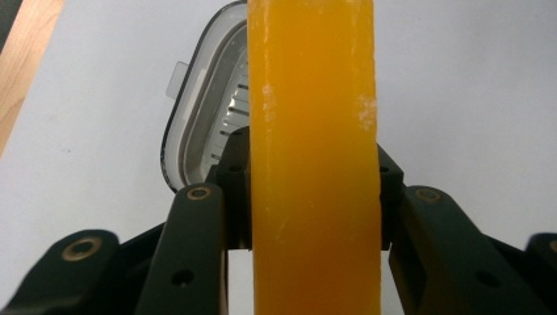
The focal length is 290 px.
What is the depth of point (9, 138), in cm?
23.4
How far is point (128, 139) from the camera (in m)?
0.223
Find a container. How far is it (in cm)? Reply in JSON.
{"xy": [204, 125], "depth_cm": 18.8}
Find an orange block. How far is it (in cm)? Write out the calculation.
Pixel: (311, 158)
Edges: (250, 158), (377, 156)
Size in pixels = √((377 − 250)² + (158 − 156)²) = 127 px
True size ≈ 3.3 cm
Depth = focal length × true size ÷ size in pixels = 290 × 3.3 ÷ 127 = 7.5 cm
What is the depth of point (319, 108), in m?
0.072
